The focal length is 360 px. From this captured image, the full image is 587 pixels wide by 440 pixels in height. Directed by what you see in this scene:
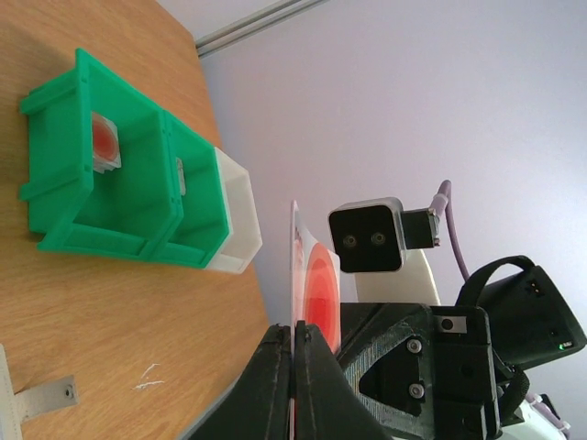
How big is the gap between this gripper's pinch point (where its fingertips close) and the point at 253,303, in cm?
62.5

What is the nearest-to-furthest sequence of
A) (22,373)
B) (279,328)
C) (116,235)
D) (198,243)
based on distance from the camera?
(279,328), (22,373), (116,235), (198,243)

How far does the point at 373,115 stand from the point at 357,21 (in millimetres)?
207

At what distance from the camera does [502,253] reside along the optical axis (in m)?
0.670

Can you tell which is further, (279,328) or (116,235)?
(116,235)

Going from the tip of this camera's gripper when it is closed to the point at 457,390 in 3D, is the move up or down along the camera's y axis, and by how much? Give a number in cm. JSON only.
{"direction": "down", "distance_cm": 5.5}

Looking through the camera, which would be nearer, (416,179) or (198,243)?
(198,243)

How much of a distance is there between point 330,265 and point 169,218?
288mm

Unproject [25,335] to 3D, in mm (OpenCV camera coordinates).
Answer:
(-212, 95, 284)

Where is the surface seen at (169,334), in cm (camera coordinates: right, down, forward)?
(-15.1, 14.5, 44.4)

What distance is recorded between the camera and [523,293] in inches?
9.39

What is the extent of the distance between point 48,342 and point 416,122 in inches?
26.97

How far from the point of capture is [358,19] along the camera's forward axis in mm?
754

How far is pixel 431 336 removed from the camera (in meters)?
0.187

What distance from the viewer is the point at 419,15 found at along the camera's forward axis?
0.722 metres

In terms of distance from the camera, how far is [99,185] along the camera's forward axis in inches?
15.89

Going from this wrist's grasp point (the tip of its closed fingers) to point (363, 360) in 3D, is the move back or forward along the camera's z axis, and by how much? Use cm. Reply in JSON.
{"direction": "forward", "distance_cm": 5.4}

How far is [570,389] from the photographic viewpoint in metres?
0.624

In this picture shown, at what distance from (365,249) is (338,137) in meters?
0.569

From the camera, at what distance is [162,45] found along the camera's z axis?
2.157ft

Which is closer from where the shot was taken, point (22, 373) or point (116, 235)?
point (22, 373)

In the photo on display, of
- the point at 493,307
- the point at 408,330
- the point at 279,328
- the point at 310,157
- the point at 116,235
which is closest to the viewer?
the point at 279,328

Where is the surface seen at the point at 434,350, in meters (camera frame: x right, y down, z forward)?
(0.077, 0.071, 0.191)

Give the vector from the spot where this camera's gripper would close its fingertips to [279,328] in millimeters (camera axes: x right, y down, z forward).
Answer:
(-3, -6, -6)

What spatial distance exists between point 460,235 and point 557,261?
0.168 meters

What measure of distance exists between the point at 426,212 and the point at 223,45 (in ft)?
2.547

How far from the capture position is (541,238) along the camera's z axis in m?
0.653
